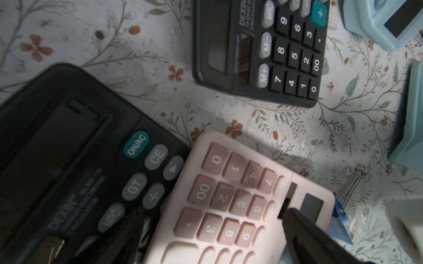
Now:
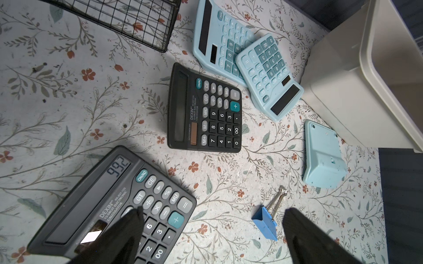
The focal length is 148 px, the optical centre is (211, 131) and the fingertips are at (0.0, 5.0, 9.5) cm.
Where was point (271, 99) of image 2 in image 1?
[389, 4]
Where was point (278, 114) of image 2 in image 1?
[398, 37]
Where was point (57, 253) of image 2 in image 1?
out of view
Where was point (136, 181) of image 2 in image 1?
[126, 156]
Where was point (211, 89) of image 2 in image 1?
out of view
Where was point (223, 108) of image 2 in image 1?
[300, 12]
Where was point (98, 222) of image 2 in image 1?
[47, 238]
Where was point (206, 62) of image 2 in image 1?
out of view
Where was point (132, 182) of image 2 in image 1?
[115, 158]
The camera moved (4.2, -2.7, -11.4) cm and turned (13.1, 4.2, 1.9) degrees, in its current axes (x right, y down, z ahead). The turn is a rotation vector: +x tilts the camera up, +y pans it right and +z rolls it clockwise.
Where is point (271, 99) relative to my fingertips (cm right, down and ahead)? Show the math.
Same point in image 1: (389, 4)
Lens distortion: small
Without the rotation = (389, 4) rotated by (-13.1, -4.2, -1.9) degrees = (340, 56)
Shift in x = 340 − 271 = 69 px
Pixels from centre = 340 − 211 = 129 px
Depth = (focal length × move right − pixels from centre × move ahead) / shift = (148 × 4.2 − 129 × (-11.4)) / 69 = (621.6 − (-1470.6)) / 69 = 2092.2 / 69 = 30.3 cm
Right of the camera ≈ 12.4 cm
Down from the camera ≈ -6.2 cm
Offset = (right, down, depth) − fingertips = (12.4, -6.2, 30.3) − (0.0, 5.0, 9.5) = (12.4, -11.2, 20.8) cm
Is that point where the fingertips would close? no
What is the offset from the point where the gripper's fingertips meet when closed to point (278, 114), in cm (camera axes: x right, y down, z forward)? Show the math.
Same point in image 1: (398, 37)
Lens distortion: small
Without the rotation = (398, 37) rotated by (-13.1, -4.2, -1.9) degrees = (353, 79)
Shift in x = 353 − 278 = 75 px
Pixels from centre = 353 − 211 = 142 px
Depth = (focal length × move right − pixels from centre × move ahead) / shift = (148 × 4.2 − 142 × (-11.4)) / 75 = (621.6 − (-1618.8)) / 75 = 2240.4 / 75 = 29.9 cm
Right of the camera ≈ 13.6 cm
Down from the camera ≈ -3.2 cm
Offset = (right, down, depth) − fingertips = (13.6, -3.2, 29.9) − (0.0, 5.0, 9.5) = (13.6, -8.2, 20.4) cm
Is that point where the fingertips would close? no
